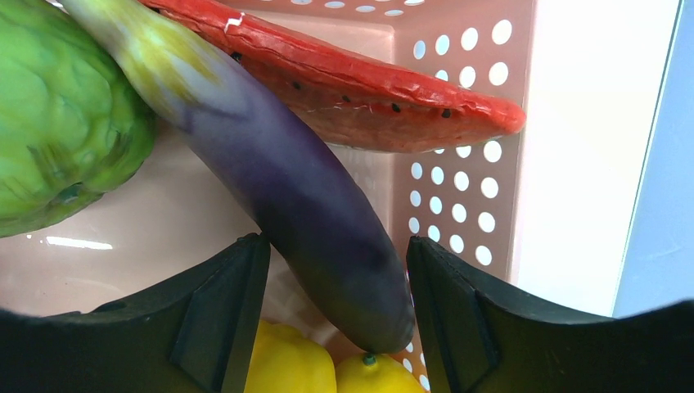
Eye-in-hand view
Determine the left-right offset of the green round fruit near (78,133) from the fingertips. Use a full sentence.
Centering the tool tip on the green round fruit near (78,133) calls for a sideways translation of 0.061 metres left.
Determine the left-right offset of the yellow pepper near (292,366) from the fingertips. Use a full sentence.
Centering the tool tip on the yellow pepper near (292,366) calls for a sideways translation of 0.019 metres left.
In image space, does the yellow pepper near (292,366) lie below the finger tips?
Yes.
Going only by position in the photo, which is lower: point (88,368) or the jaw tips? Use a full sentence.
In the photo, point (88,368) appears lower than the jaw tips.
